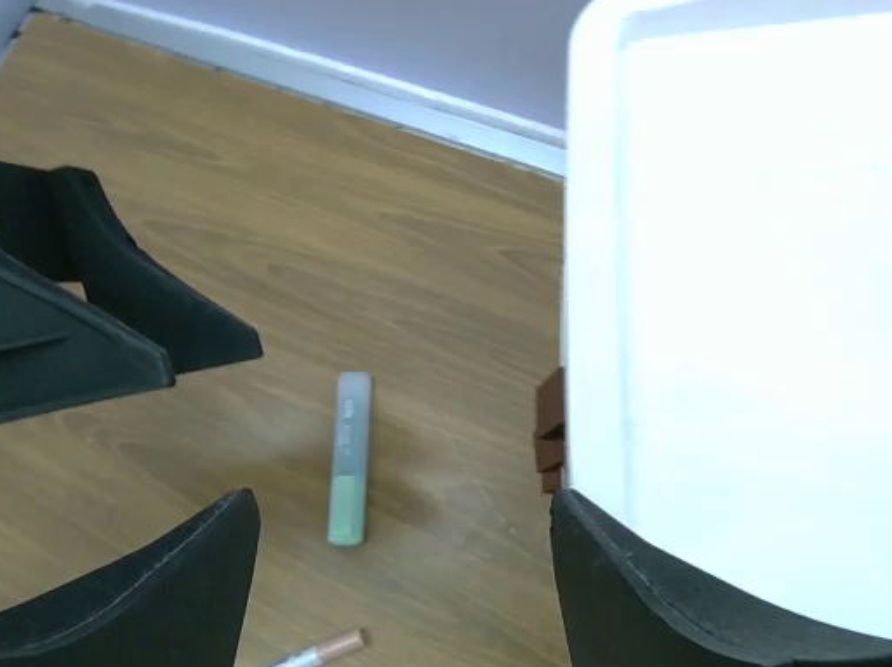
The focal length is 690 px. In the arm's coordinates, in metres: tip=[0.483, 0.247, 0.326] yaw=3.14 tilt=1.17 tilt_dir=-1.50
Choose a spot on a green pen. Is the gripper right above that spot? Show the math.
Green pen: at (352, 405)
Spot straight below the gripper: (509, 582)
Offset right in the image ~ -0.100 m
Offset up in the image ~ 0.119 m
Image right, in the arm's axes = (cos(yaw), sin(yaw)) = (cos(3.14), sin(3.14)) = (-1.000, 0.002)
Image up, in the arm's axes = (-sin(yaw), cos(yaw)) = (-0.002, -1.000)
Move = offset right * image right + offset up * image up = -0.100 * (-1.000, 0.002) + 0.119 * (-0.002, -1.000) = (0.100, -0.119) m
New position = tip + move = (0.483, 0.247) + (0.100, -0.119) = (0.583, 0.128) m
Length of the move = sqrt(0.100**2 + (-0.119)**2) = 0.155 m
Lined up (within 0.02 m)? 0.155 >= 0.02, so no
